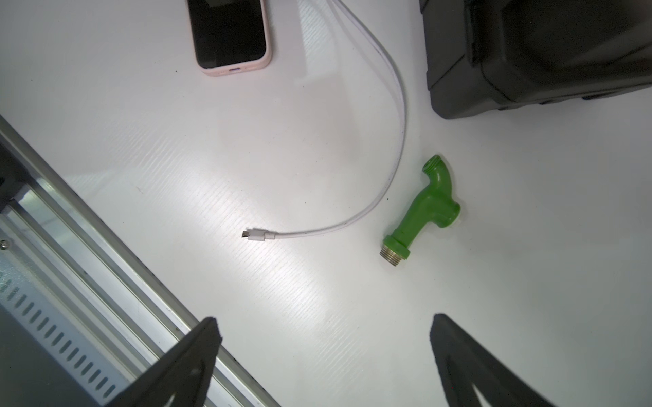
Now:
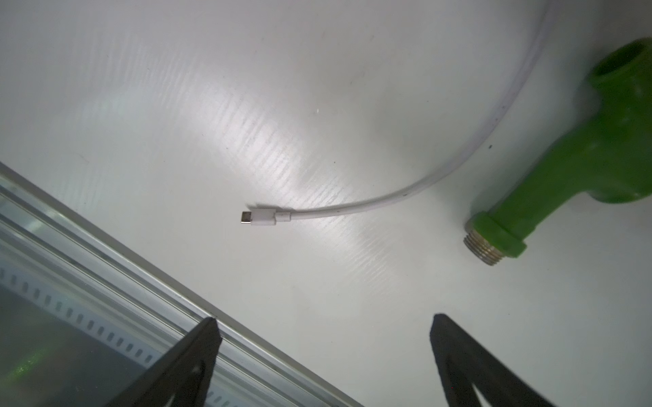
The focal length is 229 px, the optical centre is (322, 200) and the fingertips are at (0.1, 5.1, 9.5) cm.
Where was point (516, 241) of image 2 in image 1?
[404, 248]
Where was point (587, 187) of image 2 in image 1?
[431, 218]
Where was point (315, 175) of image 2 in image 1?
[292, 211]
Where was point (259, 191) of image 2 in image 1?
[255, 220]
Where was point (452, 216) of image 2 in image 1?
[373, 239]
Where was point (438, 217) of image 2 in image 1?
[365, 239]
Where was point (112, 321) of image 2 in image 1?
[97, 347]
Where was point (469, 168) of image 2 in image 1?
[378, 210]
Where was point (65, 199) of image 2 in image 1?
[110, 218]
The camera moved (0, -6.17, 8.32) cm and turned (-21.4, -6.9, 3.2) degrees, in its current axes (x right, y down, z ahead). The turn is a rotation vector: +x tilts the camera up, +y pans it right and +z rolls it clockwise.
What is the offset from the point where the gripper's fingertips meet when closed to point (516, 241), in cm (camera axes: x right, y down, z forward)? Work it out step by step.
Same point in image 1: (404, 248)
Lens distortion: small
Without the rotation = (404, 248) rotated by (21.4, 6.9, -3.2) degrees = (437, 156)
Parallax in y = 156 - 241 = -85 px
Pixels from centre = 156 - 200 = -44 px
Depth = (focal length * move down - pixels from centre * move ahead) / parallax = (229 * (-6.17) - (-44) * 8.32) / (-85) = (-1412.93 - (-366.08)) / (-85) = -1046.85 / (-85) = 12.3 cm
Right of the camera = (x - centre x) * depth / focal length = (516 - 322) * 12.3 / 229 = 10.4 cm
Down from the camera = (y - centre y) * depth / focal length = (241 - 200) * 12.3 / 229 = 2.2 cm
Offset = (right, down, depth) - fingertips = (10.4, 2.2, 12.3) - (0.1, 5.1, 9.5) = (10.3, -2.9, 2.8) cm
Between the fingers? no
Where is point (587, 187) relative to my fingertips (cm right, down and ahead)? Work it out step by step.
Same point in image 1: (431, 218)
Lens distortion: small
Without the rotation = (431, 218) rotated by (21.4, 6.9, -3.2) degrees = (472, 121)
Parallax in x = 472 - 587 = -115 px
Pixels from centre = 472 - 322 = 150 px
Depth = (focal length * move right - pixels from centre * move ahead) / parallax = (229 * 0 - 150 * 8.32) / (-115) = (0 - 1248) / (-115) = -1248 / (-115) = 10.9 cm
Right of the camera = (x - centre x) * depth / focal length = (587 - 322) * 10.9 / 229 = 12.6 cm
Down from the camera = (y - centre y) * depth / focal length = (187 - 200) * 10.9 / 229 = -0.6 cm
Offset = (right, down, depth) - fingertips = (12.6, -0.6, 10.9) - (0.1, 5.1, 9.5) = (12.5, -5.7, 1.4) cm
Between the fingers? no
